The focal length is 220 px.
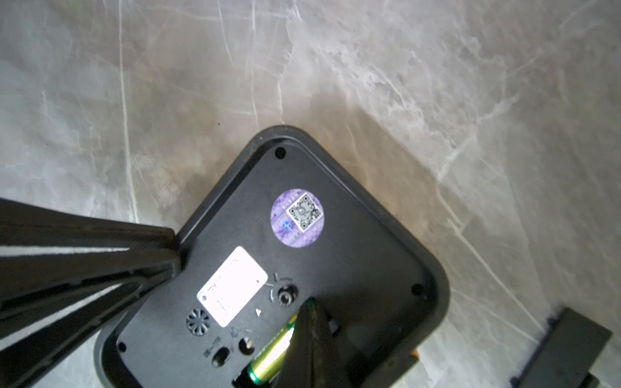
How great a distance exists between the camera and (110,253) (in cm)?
7.9

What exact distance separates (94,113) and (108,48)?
0.137 ft

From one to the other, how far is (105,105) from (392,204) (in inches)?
7.74

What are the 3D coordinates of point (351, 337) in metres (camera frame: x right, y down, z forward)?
(0.019, 0.060, 0.097)

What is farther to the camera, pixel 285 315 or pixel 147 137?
pixel 147 137

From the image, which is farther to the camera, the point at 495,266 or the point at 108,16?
the point at 108,16

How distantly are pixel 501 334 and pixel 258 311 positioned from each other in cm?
12.6

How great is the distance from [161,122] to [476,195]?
7.53 inches

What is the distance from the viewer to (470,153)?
0.375 ft

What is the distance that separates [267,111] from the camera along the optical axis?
0.13 m

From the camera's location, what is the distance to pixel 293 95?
128mm

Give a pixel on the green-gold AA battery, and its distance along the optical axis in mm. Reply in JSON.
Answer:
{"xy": [272, 352], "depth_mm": 98}

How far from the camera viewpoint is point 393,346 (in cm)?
9.2

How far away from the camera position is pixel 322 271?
100 mm

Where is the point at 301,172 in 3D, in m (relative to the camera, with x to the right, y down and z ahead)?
(-0.004, -0.009, 0.103)

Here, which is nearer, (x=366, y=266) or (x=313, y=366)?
(x=313, y=366)

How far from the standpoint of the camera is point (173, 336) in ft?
0.36

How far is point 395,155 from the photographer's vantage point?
12.0cm
